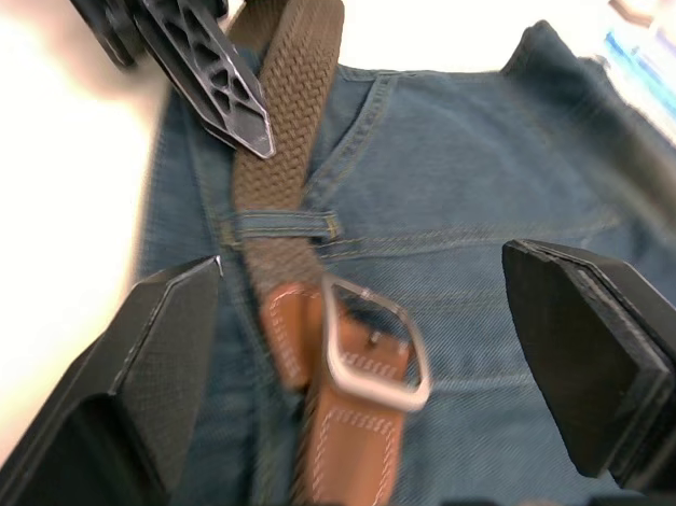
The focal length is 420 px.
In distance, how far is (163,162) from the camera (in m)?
0.188

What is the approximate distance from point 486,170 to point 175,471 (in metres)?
0.253

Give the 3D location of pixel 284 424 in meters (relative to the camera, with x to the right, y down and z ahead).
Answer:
(-0.017, 0.054, 0.134)

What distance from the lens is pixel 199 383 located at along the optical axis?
8.3cm

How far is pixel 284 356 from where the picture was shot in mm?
139

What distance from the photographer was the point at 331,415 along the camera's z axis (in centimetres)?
12.5

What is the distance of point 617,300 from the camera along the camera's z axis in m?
0.067

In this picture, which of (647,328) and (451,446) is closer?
(647,328)

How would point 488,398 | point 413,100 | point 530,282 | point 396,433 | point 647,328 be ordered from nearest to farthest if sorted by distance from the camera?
1. point 647,328
2. point 530,282
3. point 396,433
4. point 488,398
5. point 413,100

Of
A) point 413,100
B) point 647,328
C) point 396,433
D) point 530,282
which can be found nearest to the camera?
point 647,328

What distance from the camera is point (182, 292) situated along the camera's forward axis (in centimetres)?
7.7

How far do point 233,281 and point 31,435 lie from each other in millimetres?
108

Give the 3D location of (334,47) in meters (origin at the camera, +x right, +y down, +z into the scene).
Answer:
(-0.002, -0.111, 0.226)

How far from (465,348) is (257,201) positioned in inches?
4.34

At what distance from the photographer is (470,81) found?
31.5 centimetres

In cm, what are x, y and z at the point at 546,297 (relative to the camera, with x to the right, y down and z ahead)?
(3.9, 0.8, 8.0)

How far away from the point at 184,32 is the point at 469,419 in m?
0.196

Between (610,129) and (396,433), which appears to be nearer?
(396,433)

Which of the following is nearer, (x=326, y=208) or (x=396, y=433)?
(x=396, y=433)

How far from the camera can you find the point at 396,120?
0.266 m

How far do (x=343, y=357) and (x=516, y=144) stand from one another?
232 millimetres

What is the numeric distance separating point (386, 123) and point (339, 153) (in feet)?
0.157

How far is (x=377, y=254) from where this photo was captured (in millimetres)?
203
